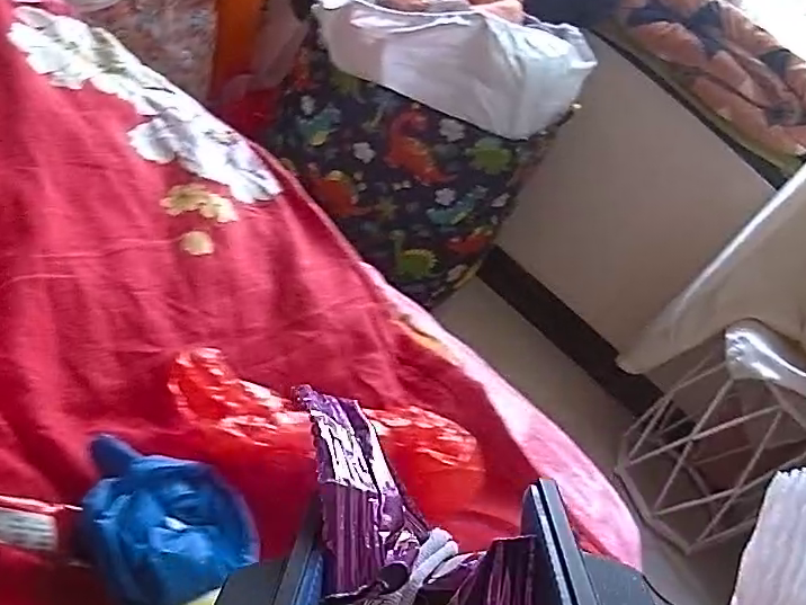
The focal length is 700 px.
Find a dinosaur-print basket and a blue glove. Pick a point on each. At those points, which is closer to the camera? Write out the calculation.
Dinosaur-print basket: at (415, 186), depth ≈ 119.1 cm
Blue glove: at (166, 526), depth ≈ 21.6 cm
Compare the depths: 21.6 < 119.1
Closer: blue glove
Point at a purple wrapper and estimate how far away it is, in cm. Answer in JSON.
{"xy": [372, 532], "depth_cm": 11.1}
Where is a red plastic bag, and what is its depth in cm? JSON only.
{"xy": [253, 425], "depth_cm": 26.8}
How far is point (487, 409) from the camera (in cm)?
38.4
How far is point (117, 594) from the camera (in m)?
0.191
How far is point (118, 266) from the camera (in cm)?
31.9
